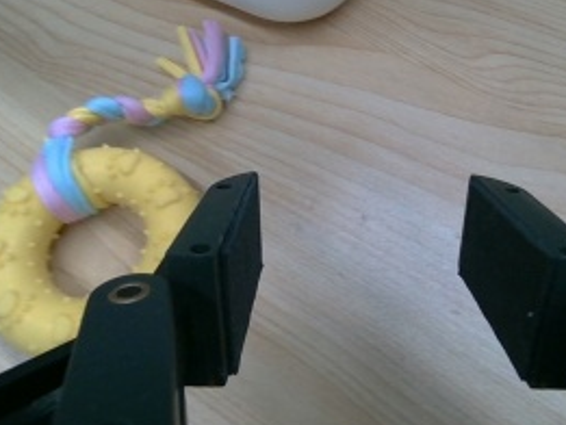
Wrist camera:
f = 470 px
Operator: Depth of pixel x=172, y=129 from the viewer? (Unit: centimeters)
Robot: 18.4 centimeters
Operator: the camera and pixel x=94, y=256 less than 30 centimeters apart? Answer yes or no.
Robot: Yes
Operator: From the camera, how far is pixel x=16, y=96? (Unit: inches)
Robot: 7.7 inches
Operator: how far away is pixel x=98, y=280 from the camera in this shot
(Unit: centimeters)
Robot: 16.1 centimeters
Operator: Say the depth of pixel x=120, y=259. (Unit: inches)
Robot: 6.4 inches
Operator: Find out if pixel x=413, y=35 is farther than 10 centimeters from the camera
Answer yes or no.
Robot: Yes
